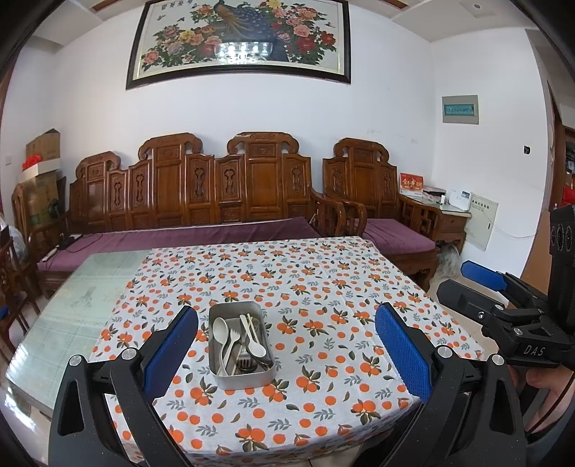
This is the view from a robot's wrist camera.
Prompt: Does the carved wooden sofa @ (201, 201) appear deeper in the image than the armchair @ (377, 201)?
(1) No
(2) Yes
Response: 1

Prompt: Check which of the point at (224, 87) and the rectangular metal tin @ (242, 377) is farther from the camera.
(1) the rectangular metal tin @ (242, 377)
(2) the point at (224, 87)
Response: 2

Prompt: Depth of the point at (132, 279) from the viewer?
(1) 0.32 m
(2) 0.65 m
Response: 2

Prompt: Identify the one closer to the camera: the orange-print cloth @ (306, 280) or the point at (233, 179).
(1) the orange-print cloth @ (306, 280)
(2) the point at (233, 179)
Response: 1

